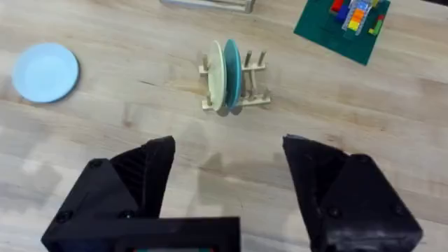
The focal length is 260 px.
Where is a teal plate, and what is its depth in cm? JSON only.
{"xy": [232, 57], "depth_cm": 39.8}
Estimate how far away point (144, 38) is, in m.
0.499
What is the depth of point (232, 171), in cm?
45.9
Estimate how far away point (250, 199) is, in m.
0.452
